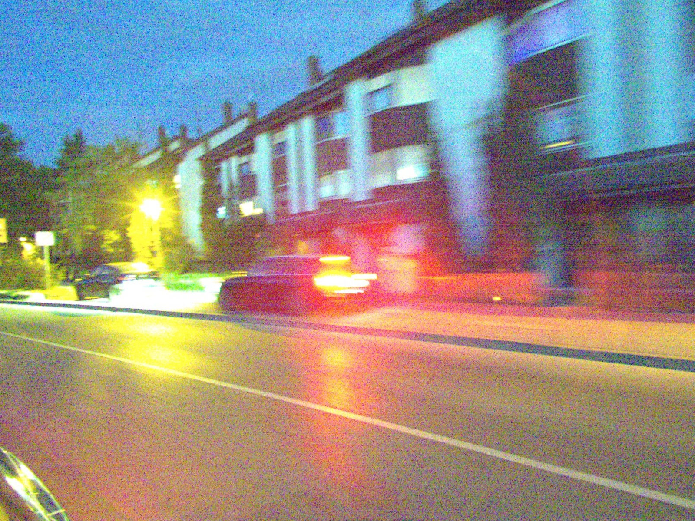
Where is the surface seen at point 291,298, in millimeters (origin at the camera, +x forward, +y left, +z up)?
(10471, 1326, -893)

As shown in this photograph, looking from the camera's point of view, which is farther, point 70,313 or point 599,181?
point 70,313

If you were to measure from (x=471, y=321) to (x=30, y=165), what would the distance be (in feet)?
109

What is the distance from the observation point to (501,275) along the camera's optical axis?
10.3 metres

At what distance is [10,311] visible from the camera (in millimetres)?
17093

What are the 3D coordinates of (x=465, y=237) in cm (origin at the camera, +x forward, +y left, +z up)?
(1058, -291, 55)

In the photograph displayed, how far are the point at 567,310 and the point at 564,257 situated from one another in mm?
3273

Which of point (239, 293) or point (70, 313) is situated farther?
point (70, 313)

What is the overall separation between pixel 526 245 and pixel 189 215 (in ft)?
90.5

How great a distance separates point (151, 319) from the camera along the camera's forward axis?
41.8ft

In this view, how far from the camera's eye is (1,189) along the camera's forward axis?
28339 millimetres

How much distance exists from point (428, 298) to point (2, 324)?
1197 cm

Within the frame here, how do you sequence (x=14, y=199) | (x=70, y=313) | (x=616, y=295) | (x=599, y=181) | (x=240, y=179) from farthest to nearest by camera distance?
(x=14, y=199) → (x=240, y=179) → (x=70, y=313) → (x=599, y=181) → (x=616, y=295)

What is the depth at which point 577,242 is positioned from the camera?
11445 mm

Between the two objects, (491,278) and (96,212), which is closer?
(491,278)

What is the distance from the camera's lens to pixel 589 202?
10721 millimetres

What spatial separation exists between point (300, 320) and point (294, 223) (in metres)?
11.7

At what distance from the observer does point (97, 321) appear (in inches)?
497

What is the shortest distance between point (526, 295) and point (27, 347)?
1136 centimetres

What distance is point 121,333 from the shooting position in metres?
10.2

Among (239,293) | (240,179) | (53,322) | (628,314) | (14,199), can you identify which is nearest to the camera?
(628,314)

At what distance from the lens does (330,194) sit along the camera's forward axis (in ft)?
65.2

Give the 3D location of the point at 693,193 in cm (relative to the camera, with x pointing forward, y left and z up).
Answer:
(958, -791, 148)
